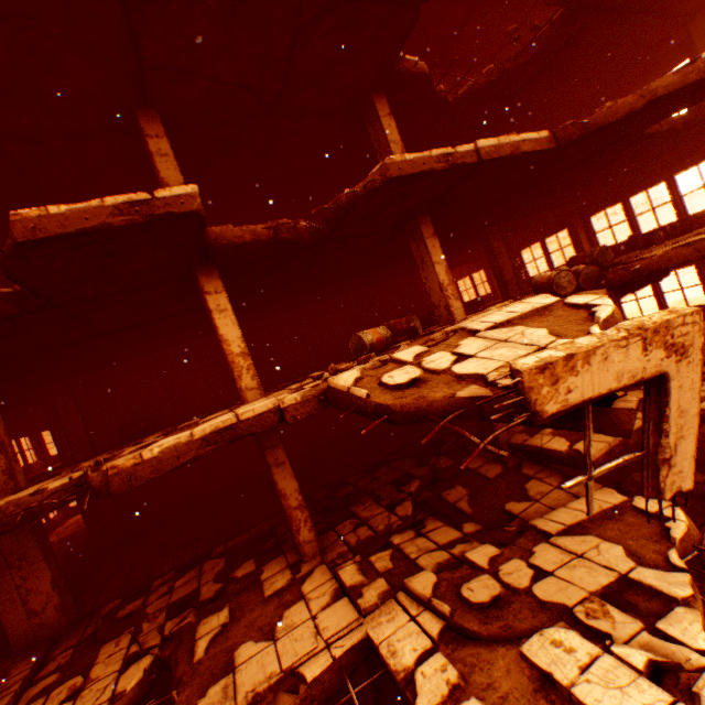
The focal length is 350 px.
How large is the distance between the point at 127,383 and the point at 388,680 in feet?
37.9

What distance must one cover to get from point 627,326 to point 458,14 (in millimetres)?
12877

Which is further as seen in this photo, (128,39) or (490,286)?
(490,286)

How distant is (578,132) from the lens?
6.94 m

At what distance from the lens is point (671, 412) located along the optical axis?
2930mm

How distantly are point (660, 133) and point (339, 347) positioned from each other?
11888 millimetres

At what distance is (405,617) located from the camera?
4434mm

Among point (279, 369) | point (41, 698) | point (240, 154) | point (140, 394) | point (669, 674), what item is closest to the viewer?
point (669, 674)

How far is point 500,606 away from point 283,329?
1206cm

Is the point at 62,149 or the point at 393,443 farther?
the point at 393,443

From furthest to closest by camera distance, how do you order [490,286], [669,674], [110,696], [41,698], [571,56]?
[490,286]
[571,56]
[41,698]
[110,696]
[669,674]

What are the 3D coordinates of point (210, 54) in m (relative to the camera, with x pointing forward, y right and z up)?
(5.76, -2.31, 4.87)

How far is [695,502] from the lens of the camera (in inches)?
302

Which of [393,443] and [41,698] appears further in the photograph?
[393,443]

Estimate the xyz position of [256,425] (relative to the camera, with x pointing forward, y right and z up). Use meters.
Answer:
(4.54, -1.24, -0.94)

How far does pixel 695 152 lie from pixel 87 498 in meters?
17.2

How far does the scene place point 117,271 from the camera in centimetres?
547

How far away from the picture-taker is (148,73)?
571cm

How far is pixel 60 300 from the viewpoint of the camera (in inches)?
226

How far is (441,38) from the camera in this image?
11.3 meters

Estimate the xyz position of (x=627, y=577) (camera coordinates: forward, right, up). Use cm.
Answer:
(419, 326, -268)

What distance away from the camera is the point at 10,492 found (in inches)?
260

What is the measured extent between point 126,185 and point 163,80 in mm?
3163
